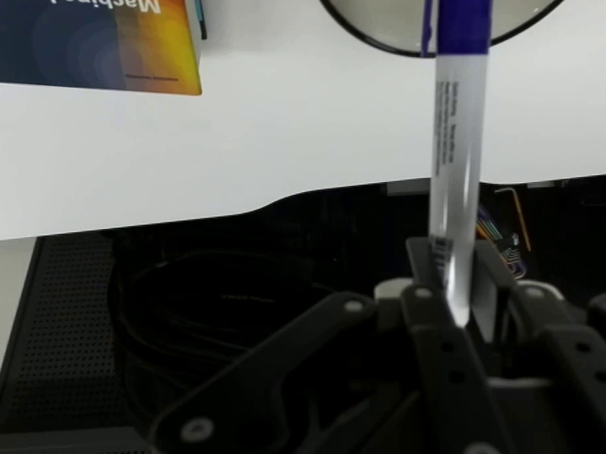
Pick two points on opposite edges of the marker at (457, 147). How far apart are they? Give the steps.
Actual span ≈ 1.4 cm
Endpoints: (433, 146), (480, 148)
Span in pixels = √((480 - 433)² + (148 - 146)²) = 47 px
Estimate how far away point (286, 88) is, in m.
0.334
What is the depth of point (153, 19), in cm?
22.5
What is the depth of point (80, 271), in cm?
84.1
